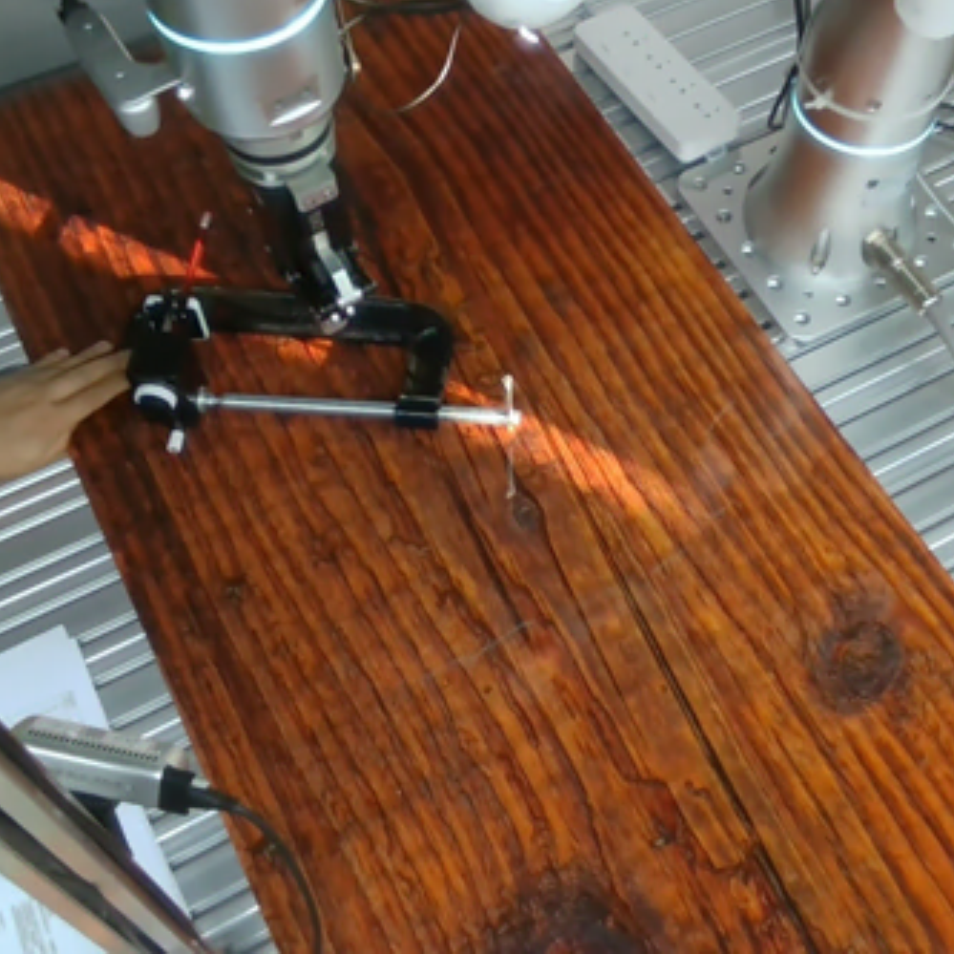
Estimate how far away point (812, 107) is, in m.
1.103
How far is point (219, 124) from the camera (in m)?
0.763
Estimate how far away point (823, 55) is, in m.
1.057
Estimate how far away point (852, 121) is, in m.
1.083
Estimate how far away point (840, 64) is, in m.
1.046
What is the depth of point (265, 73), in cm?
72.6
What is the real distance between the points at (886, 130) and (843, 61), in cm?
7.7
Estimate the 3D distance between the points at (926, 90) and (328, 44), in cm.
52.9
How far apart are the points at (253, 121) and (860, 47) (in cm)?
50.3
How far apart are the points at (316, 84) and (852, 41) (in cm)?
46.6
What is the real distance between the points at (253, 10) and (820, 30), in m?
0.528
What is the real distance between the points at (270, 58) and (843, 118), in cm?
53.8
